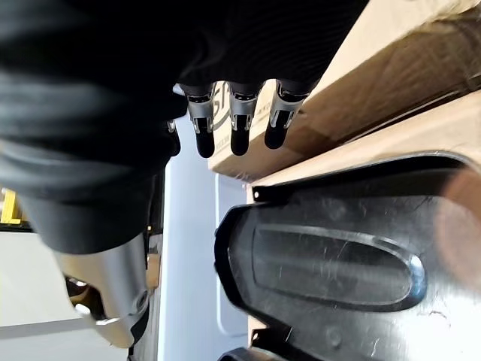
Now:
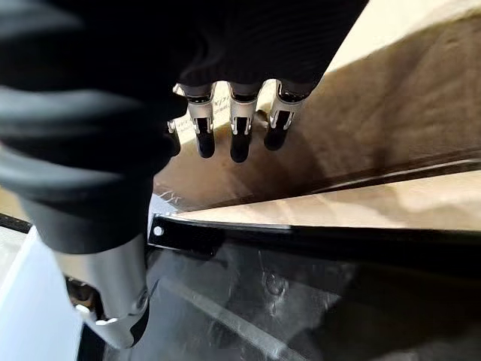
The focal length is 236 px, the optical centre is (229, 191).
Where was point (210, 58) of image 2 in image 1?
on the gripper
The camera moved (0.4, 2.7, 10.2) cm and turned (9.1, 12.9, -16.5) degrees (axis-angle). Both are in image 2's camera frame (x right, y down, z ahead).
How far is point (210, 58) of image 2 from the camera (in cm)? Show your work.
Match in image 1: it moves with the camera, so can't triangulate
Estimated depth ≈ 6.5 cm
